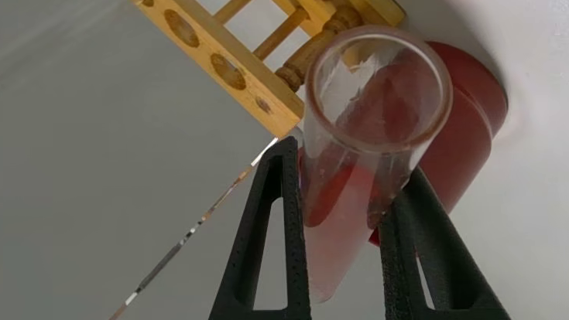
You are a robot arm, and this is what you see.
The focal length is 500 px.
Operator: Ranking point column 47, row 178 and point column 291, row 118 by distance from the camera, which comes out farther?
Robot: point column 47, row 178
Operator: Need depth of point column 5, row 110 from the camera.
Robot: 16.4 inches
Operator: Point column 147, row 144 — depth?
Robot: 17.2 inches
